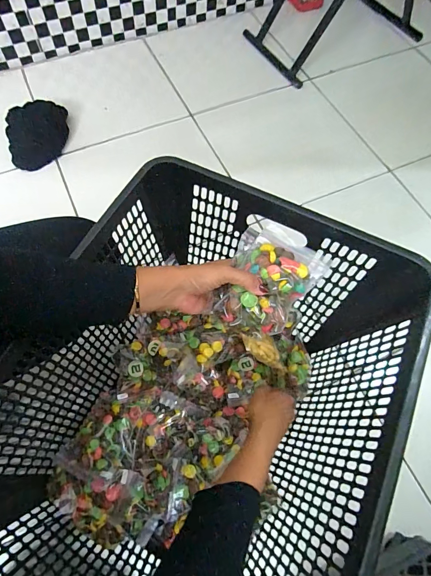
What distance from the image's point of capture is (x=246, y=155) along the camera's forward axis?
0.94 m

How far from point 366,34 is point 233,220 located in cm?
101.8

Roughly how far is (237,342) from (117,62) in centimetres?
99.9

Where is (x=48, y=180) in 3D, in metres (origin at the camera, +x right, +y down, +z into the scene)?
(-0.451, -0.287, 0.865)

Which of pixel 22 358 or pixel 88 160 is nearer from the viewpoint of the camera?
pixel 22 358

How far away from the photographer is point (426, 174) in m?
0.91

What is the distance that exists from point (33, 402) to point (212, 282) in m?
0.30

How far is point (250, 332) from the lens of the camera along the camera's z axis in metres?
0.47

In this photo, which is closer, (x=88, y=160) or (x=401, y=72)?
(x=88, y=160)

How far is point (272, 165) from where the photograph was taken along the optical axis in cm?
91.1

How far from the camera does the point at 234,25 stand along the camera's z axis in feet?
3.80

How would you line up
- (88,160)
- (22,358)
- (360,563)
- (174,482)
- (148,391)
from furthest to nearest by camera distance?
(88,160) → (148,391) → (174,482) → (22,358) → (360,563)

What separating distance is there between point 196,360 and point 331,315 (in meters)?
0.25

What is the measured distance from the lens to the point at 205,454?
58.6 centimetres

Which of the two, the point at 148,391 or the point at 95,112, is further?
the point at 95,112

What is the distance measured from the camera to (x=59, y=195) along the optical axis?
896 millimetres

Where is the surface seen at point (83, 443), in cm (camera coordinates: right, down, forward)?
(-21.5, 25.2, 52.2)

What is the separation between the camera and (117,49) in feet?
3.44

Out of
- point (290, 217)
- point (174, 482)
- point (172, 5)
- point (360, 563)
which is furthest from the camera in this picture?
point (172, 5)

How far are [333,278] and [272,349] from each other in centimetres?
16.1

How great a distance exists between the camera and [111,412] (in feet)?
1.83

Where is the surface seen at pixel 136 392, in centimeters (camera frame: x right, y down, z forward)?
(-14.8, 19.4, 60.6)

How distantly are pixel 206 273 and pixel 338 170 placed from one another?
2.147 feet
